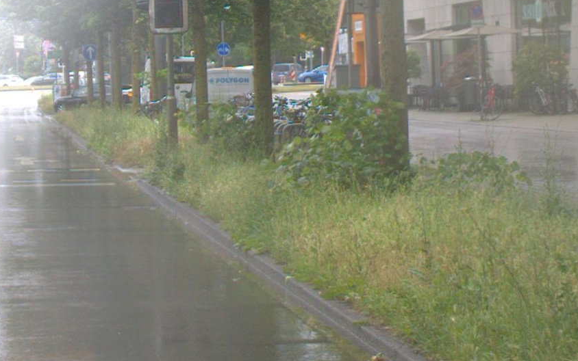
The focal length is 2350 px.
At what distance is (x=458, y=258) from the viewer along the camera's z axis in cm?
1415

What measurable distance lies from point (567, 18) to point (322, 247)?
2162 inches

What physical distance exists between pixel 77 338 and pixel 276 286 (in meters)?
37.1

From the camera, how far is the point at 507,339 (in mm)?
11200

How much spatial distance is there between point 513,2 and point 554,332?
6840 centimetres

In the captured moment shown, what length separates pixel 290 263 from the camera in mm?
18078

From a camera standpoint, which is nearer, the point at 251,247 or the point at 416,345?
the point at 416,345

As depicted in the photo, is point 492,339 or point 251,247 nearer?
point 492,339

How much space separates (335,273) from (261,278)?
2190mm

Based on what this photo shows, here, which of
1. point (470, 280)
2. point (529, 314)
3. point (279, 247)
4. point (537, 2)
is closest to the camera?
point (529, 314)

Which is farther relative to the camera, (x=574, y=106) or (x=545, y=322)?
(x=574, y=106)

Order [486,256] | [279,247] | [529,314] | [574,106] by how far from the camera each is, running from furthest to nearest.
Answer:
[574,106] > [279,247] > [486,256] > [529,314]

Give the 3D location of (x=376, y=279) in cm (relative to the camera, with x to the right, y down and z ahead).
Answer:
(54, 61, 1468)

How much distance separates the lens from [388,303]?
14.0m

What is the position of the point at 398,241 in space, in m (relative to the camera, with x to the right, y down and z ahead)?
(0.78, 0.42, 16.74)

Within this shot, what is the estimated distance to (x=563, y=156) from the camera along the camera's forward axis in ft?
57.2

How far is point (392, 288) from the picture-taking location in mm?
14514

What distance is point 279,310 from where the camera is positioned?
62.1ft

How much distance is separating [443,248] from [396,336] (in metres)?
2.04

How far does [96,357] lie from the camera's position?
182 ft

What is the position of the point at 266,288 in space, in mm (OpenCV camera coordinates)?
(-187, 904, 19729)

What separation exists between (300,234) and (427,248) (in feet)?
11.3

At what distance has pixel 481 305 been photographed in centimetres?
1244
